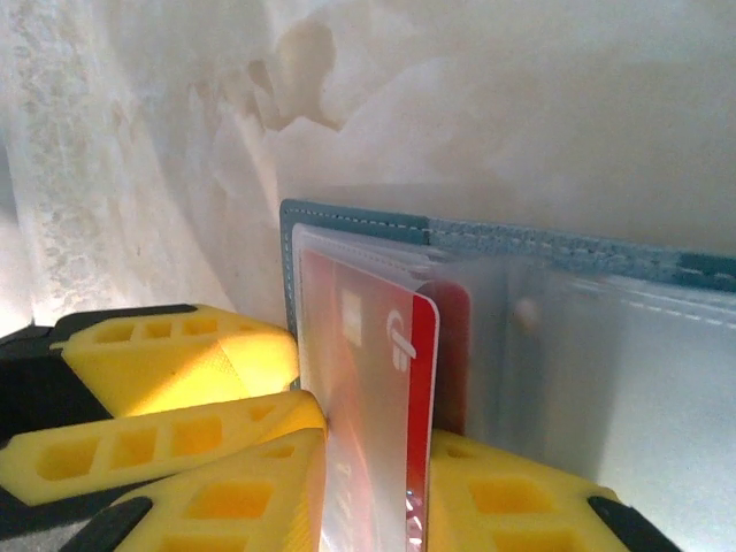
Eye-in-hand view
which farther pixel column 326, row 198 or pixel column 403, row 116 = pixel column 326, row 198
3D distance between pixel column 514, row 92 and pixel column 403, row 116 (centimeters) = 2.6
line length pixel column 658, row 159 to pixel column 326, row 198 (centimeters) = 7.8
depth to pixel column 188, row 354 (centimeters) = 12.7
